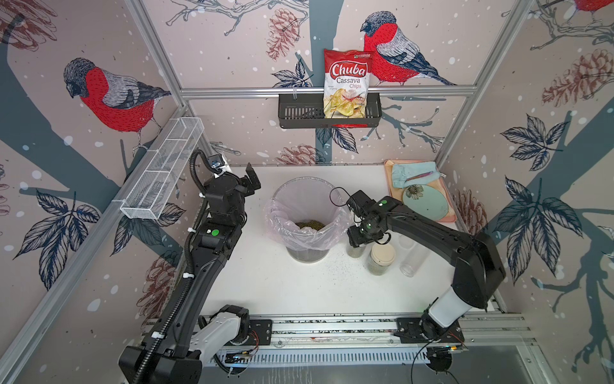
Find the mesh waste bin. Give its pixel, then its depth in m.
(300, 256), 0.860 m
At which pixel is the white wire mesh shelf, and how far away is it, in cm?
(181, 136), 92.4 cm
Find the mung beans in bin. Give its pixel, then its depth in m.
(313, 224), 0.997 m
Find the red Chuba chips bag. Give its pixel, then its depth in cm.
(344, 95), 89.0 cm
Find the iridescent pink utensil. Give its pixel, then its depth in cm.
(417, 176), 120.4 cm
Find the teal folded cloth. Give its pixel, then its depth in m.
(405, 174), 1.185 m
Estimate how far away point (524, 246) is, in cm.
77.1
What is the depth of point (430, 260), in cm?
89.9
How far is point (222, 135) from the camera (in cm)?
113.8
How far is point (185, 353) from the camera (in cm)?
40.0
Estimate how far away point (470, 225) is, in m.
1.028
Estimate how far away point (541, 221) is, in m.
0.710
